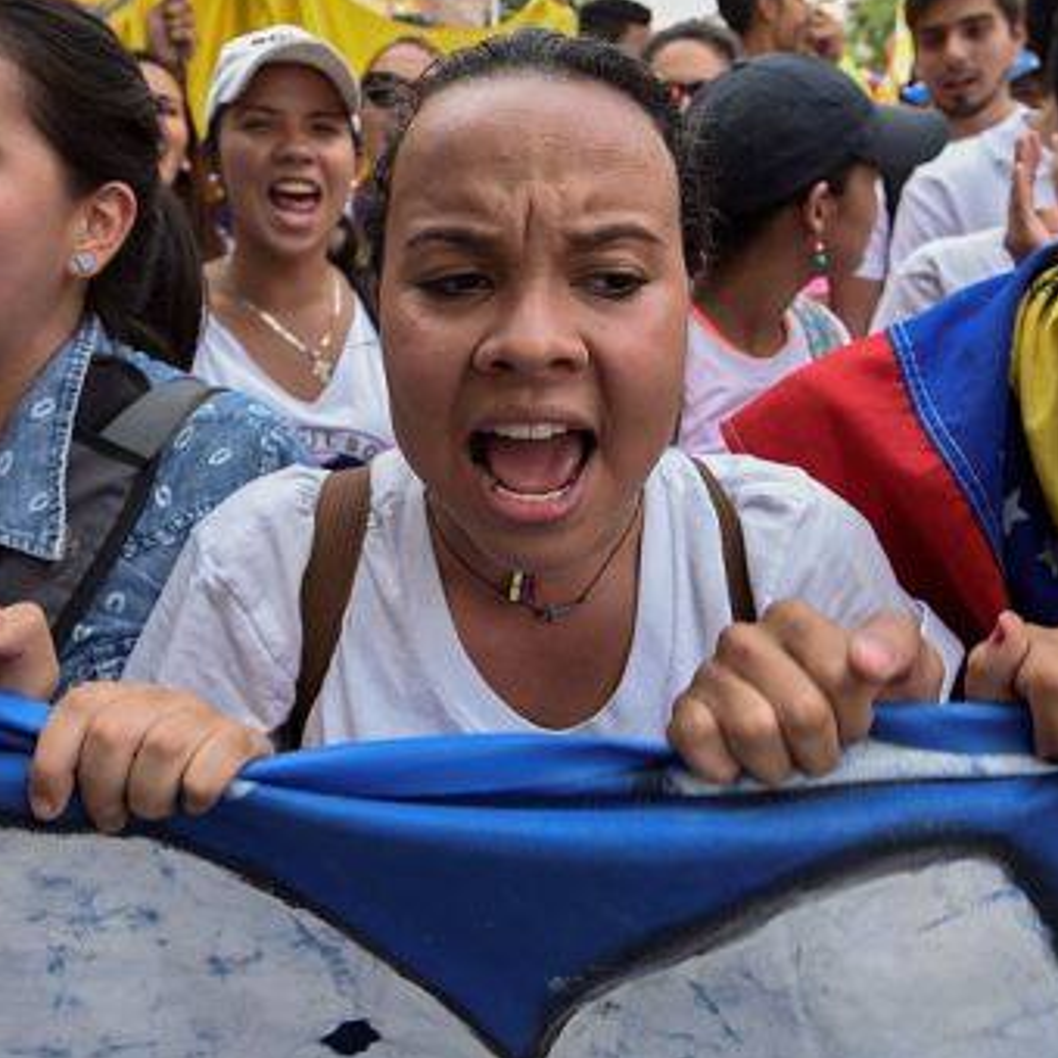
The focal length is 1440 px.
> Before I pick it up, is the black baseball cap at pixel (798, 132) wider than 0.091 meters? Answer yes or no.
Yes.
> Straight-line distance, the black baseball cap at pixel (798, 132) to the white cap at pixel (275, 54) (metres)?
0.6 meters.
> Let me know the depth of the white cap at pixel (275, 54). (in metres)
1.7 meters.
> Can the hand, opened 0.08 meters, get around the white cap at pixel (275, 54)? Answer yes or no.
No.
> Looking at this photo, what's the depth of the black baseball cap at pixel (798, 132) (metres)?
1.5 meters.
